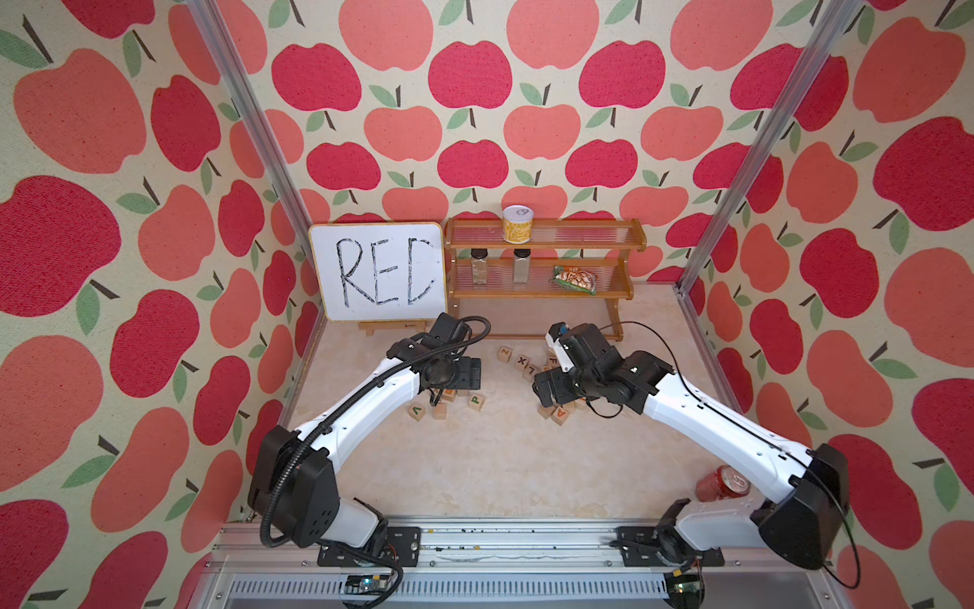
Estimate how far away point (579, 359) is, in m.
0.608
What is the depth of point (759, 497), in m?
0.514
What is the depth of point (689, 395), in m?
0.502
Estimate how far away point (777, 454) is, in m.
0.432
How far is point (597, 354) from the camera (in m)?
0.586
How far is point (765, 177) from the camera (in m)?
0.918
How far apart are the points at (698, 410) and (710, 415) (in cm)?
1.4
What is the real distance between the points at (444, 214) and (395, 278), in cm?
23.2
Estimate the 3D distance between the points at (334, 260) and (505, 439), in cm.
64.4
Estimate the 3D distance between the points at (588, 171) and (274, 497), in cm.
97.3
